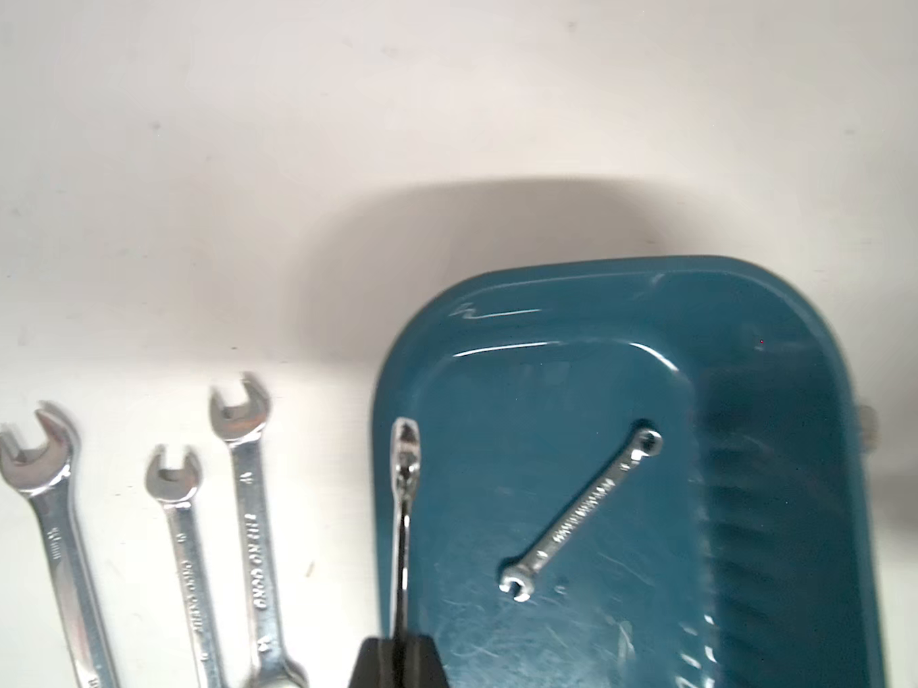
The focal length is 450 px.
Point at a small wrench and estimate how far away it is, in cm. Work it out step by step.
Pixel: (575, 515)
Edges: (507, 593), (653, 429)
Size in pixels = √((653 - 507)² + (593 - 429)²) = 220 px
Actual size ≈ 9.8 cm
Depth = focal length · actual size / size in pixels = 450 · 9.8 / 220 = 20.0 cm
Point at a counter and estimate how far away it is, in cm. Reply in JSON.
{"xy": [39, 210], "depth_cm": 20.9}
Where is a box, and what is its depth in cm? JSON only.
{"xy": [777, 562], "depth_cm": 18.5}
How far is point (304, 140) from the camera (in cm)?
21.5
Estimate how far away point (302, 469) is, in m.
0.21
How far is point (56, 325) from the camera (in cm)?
20.7
